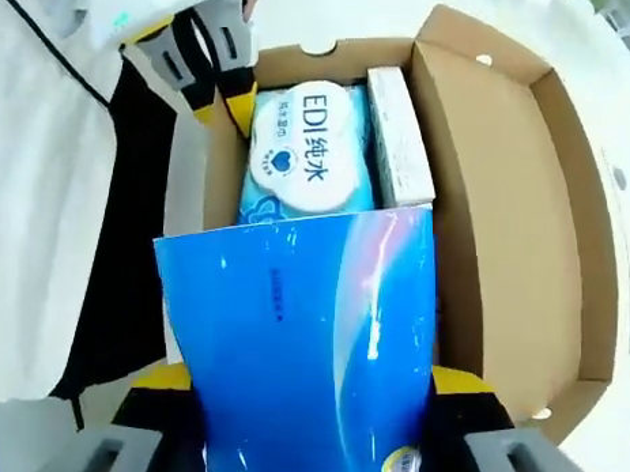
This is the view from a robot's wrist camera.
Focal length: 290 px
Estimate how far from the lens the surface at <461, 52> is. Answer in a sentence.
I'd say 18.3 cm.
From the camera, how far is the surface at <396, 150>? Answer in a sentence.
It's 18.4 cm away.
Please report the distance between the lens and the surface at <208, 87>. Tell me briefly.
18.1 cm.
Is it the surface at <325, 119> or the surface at <197, 271> that's farther from the camera? Tell me briefly.
Farther: the surface at <325, 119>
